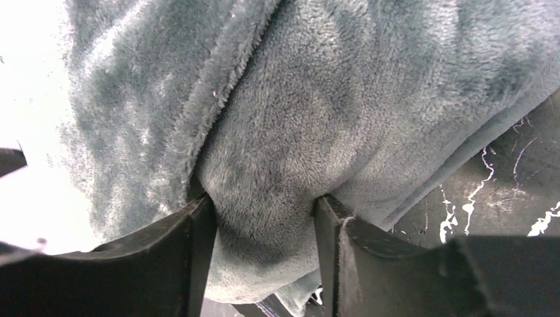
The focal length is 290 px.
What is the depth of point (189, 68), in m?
0.112
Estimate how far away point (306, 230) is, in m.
0.141
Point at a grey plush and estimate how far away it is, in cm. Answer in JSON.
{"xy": [288, 100], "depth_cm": 11.1}
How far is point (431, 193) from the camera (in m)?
0.231
